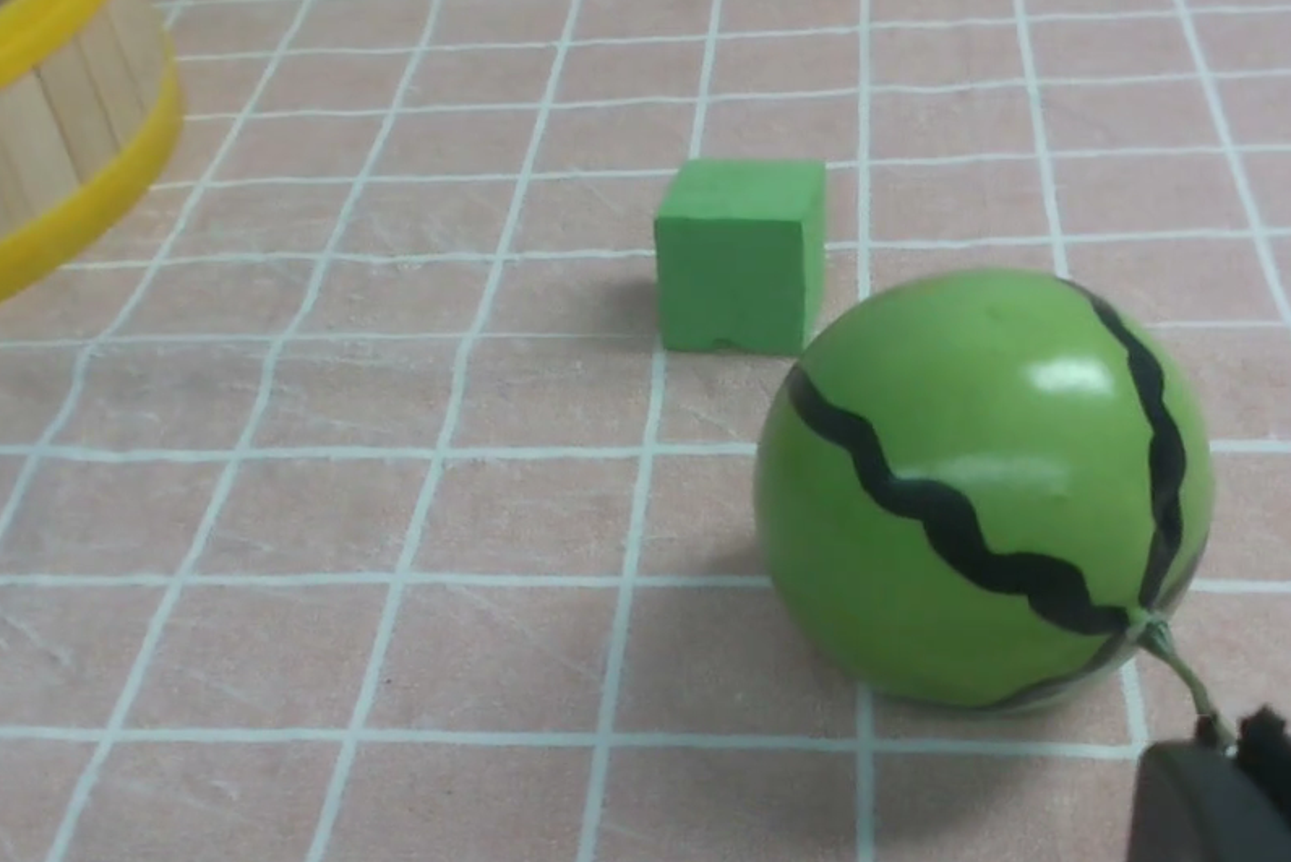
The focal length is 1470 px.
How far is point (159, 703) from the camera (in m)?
0.296
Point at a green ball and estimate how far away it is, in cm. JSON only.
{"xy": [983, 448], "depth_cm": 22.7}
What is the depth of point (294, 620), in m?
0.309
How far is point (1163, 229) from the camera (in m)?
0.379
